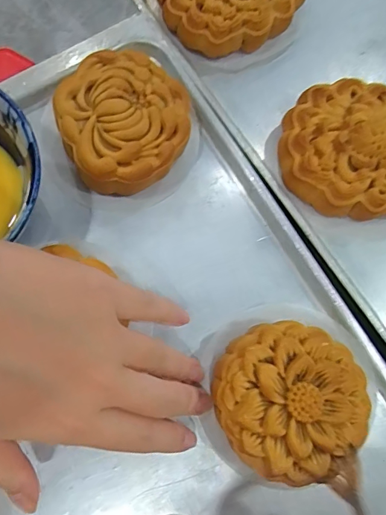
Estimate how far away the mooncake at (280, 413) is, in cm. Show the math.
Opposite edges: (292, 320), (292, 487)
Physical size ≈ 8.6 cm
Size in the image = 487 − 320 = 167 px
Focal length ≈ 430 px
Depth = focal length × physical size ÷ size in the image = 430 × 8.6 ÷ 167 = 22.1 cm
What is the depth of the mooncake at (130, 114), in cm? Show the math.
Opposite edges: (121, 48), (121, 196)
Physical size ≈ 8.6 cm
Size in the image = 196 − 48 = 148 px
Depth = focal length × physical size ÷ size in the image = 430 × 8.6 ÷ 148 = 25.0 cm
